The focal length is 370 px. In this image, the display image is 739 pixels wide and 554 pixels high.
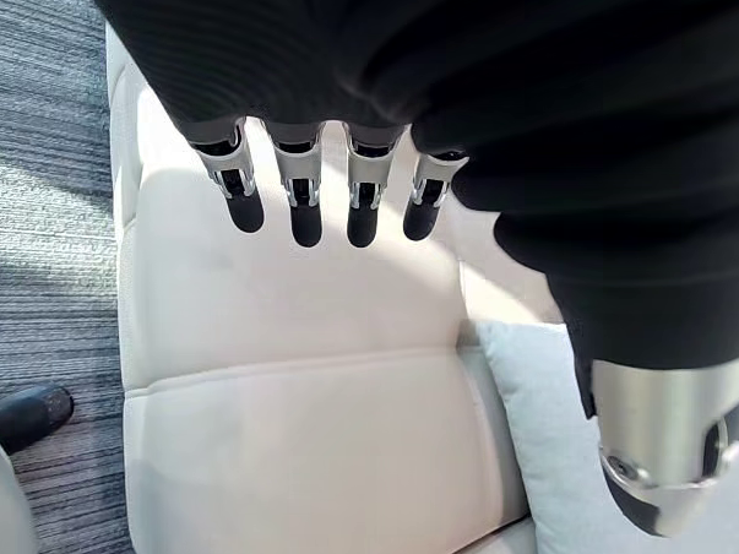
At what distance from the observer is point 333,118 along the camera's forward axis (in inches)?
3.40

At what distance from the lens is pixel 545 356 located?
0.480 meters

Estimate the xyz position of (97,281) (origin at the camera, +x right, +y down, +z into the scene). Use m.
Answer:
(-0.398, 0.007, 0.553)

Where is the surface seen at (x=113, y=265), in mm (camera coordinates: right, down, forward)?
(-386, -17, 570)

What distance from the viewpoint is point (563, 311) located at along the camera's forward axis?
0.063 meters

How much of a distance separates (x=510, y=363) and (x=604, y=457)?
1.570ft

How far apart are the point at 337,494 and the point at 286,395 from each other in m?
0.110

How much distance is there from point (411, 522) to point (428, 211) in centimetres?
37.7

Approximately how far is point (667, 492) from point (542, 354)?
0.467 m

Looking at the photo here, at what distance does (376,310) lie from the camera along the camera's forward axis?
1.493 feet

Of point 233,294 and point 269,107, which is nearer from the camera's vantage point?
point 269,107

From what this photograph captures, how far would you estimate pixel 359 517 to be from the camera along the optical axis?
35.9 cm

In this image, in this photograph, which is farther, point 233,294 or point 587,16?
point 233,294

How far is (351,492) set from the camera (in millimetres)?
360

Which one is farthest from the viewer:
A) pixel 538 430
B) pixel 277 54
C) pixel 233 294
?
pixel 538 430

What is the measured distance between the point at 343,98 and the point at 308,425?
0.330 metres

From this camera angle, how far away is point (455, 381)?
492 mm

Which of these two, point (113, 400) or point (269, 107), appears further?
point (113, 400)

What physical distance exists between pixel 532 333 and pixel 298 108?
1.637 ft

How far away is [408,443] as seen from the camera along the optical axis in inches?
16.51

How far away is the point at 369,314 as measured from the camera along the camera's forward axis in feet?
1.463

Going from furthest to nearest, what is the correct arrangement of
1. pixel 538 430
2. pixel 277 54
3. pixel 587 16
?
pixel 538 430 > pixel 277 54 > pixel 587 16

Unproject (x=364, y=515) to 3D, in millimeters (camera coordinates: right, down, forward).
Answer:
(-5, 239, 363)
